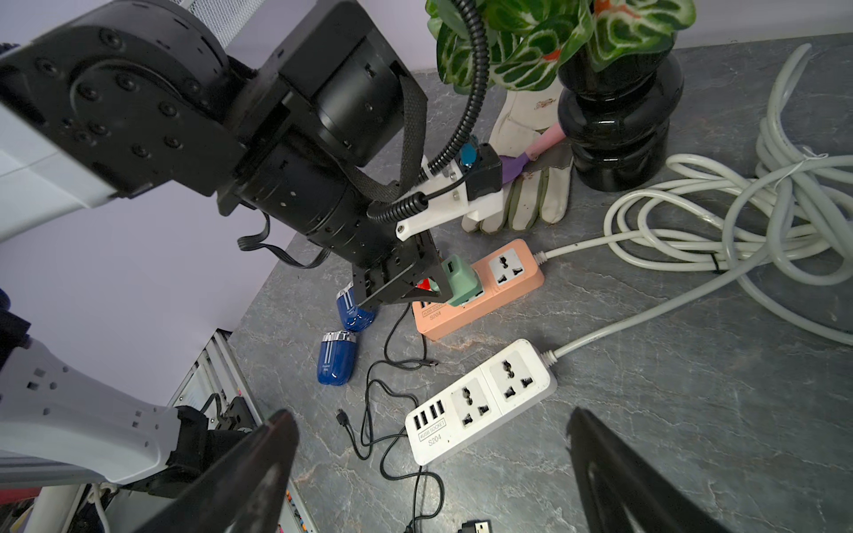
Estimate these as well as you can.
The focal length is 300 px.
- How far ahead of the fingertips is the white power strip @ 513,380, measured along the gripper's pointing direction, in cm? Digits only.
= 14.8
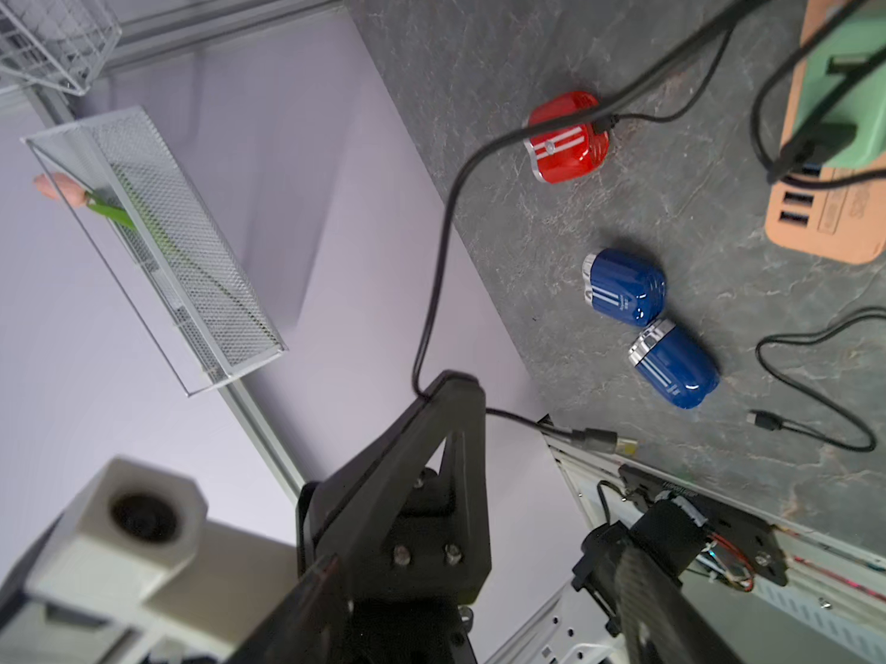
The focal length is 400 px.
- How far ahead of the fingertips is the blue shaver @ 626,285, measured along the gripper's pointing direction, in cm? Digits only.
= 25.0
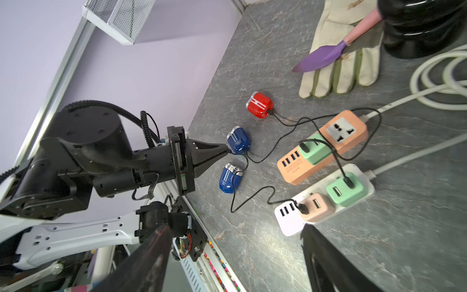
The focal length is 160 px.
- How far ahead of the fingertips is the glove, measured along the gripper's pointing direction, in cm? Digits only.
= 28.5
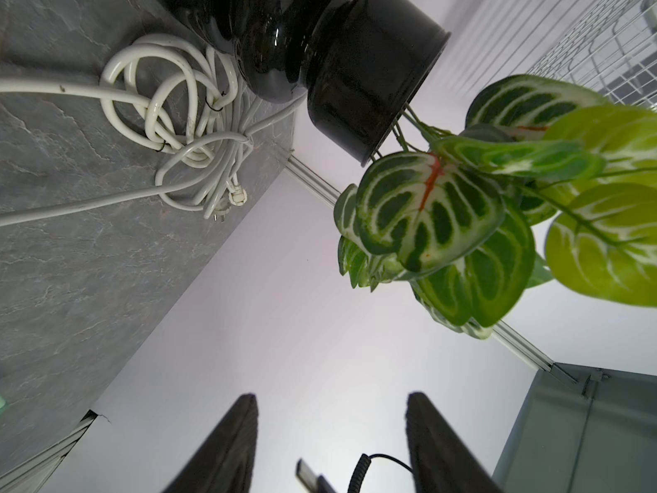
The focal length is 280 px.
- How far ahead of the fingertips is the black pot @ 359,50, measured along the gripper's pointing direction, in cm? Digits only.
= 11.9
